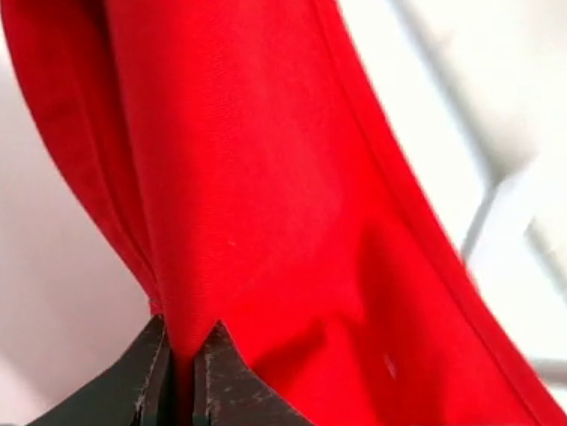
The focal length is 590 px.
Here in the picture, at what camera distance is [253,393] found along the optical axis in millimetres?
91

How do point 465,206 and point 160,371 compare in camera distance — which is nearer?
point 160,371

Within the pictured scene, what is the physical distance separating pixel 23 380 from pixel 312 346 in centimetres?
13.3

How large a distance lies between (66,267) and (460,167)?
0.359 m

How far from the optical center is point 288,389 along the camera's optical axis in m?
0.221

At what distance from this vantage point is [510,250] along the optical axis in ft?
1.778

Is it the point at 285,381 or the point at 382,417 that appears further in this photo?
the point at 382,417

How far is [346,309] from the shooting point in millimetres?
251

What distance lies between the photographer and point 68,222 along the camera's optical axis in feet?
0.914

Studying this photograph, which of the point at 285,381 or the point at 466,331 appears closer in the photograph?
the point at 285,381

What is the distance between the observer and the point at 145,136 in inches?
5.12

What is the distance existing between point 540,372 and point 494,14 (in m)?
0.242

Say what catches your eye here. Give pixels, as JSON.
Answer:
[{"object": "red cloth", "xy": [220, 149]}]

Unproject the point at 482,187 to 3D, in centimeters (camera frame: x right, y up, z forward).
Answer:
(16.9, 2.1, 53.5)

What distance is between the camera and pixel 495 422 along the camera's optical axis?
0.261 metres

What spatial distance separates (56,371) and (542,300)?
1.567ft

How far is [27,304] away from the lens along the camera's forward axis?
0.850ft

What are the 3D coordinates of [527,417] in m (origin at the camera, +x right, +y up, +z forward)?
(0.106, -0.090, 0.265)
